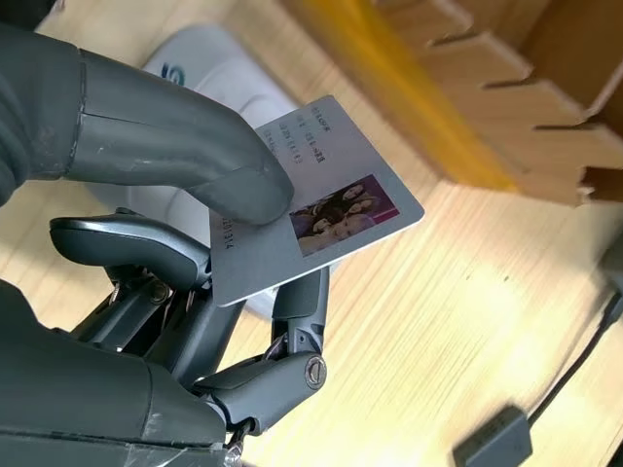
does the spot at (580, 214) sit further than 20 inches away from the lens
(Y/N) N
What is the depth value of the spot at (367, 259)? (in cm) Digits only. 26.6
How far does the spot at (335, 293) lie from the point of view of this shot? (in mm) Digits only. 262
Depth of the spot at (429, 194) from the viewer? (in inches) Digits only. 10.8
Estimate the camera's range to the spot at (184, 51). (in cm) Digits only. 17.8
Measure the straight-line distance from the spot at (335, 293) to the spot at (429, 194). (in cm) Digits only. 8.8
